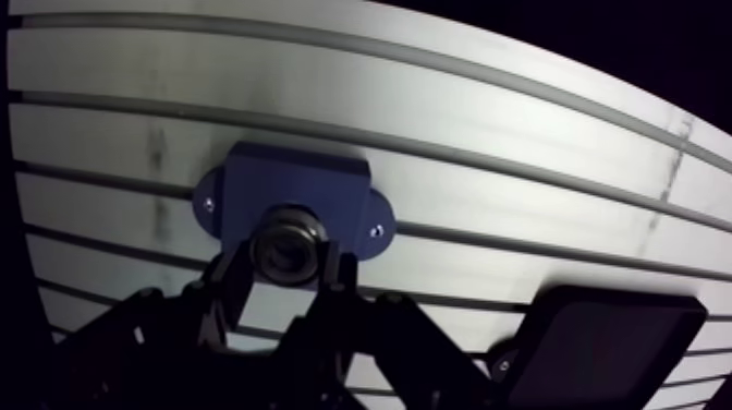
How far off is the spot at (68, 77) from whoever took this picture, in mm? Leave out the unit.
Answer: 197
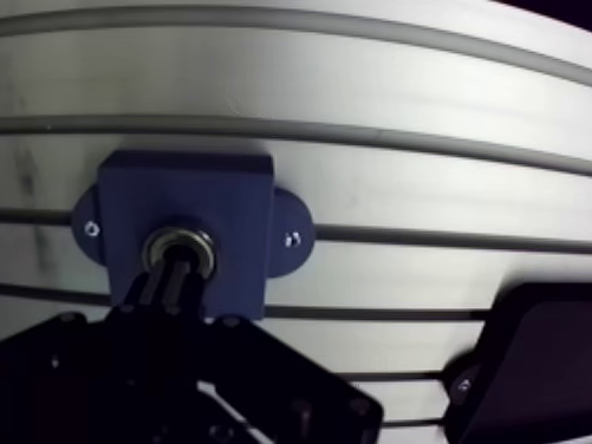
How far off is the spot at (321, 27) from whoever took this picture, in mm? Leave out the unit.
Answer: 187
